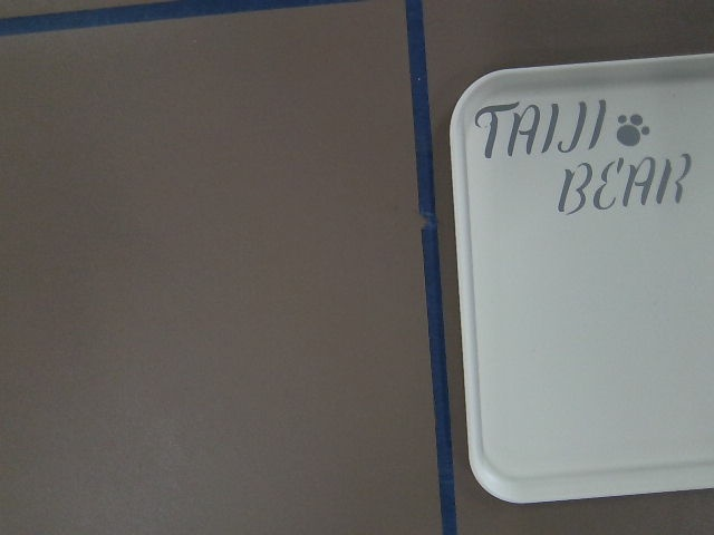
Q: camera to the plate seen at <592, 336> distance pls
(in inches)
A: 12.9 inches
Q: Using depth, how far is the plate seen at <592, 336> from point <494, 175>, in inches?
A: 4.7 inches
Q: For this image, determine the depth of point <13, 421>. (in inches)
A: 13.4 inches
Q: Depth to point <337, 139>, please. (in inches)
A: 12.4 inches
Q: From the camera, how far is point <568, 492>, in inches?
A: 13.3 inches
